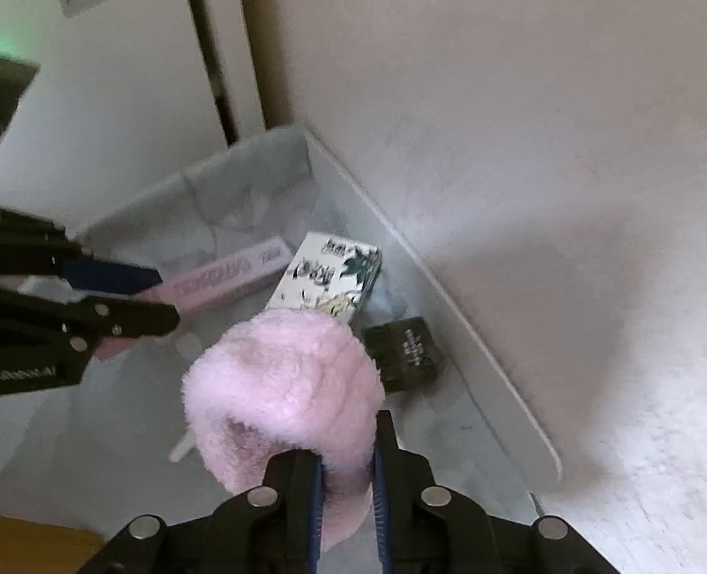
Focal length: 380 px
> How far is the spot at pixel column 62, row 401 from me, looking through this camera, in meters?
0.277m
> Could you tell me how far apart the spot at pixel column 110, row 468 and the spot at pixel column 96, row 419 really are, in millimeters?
49mm
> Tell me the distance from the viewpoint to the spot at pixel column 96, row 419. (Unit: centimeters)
27.0cm
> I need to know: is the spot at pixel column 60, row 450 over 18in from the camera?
No
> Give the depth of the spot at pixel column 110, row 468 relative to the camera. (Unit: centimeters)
24.7cm
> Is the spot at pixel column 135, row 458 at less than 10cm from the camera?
No
